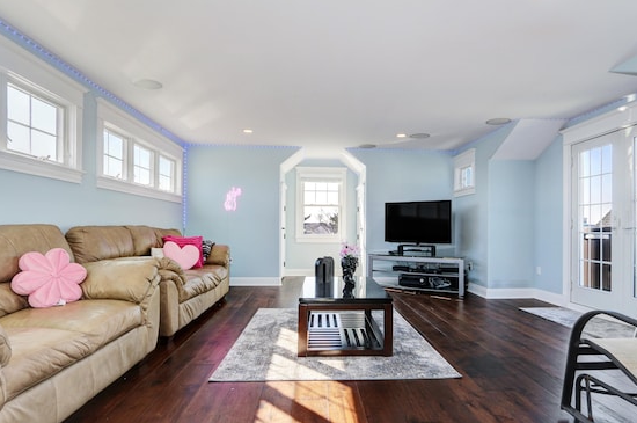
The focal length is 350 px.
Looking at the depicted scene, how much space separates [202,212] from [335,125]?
2.76 metres

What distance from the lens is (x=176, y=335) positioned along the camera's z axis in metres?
3.20

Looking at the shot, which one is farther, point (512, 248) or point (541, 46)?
point (512, 248)

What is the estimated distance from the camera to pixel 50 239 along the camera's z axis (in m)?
2.67

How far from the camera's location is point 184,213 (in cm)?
592

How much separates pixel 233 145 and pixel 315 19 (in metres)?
3.86

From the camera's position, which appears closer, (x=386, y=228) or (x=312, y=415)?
(x=312, y=415)

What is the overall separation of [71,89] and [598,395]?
15.5 feet

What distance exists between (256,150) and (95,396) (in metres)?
4.55

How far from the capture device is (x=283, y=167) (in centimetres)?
617

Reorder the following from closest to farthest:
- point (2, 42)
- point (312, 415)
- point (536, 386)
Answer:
point (312, 415) < point (536, 386) < point (2, 42)

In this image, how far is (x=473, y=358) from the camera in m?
2.61

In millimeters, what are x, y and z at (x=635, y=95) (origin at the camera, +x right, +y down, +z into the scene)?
(3284, -1197, 3554)

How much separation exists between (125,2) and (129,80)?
4.41 ft

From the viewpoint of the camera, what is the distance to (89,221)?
3537 mm

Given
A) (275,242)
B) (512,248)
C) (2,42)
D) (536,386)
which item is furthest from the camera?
(275,242)

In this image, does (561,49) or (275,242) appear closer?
(561,49)

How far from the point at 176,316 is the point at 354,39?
2.73 metres

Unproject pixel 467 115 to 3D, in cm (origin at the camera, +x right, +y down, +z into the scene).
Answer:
(186, -120, 434)

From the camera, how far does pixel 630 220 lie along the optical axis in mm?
3615

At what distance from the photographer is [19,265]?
2290mm

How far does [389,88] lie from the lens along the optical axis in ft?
11.6

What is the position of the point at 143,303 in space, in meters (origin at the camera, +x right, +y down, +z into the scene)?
(-1.26, 0.66, 2.51)
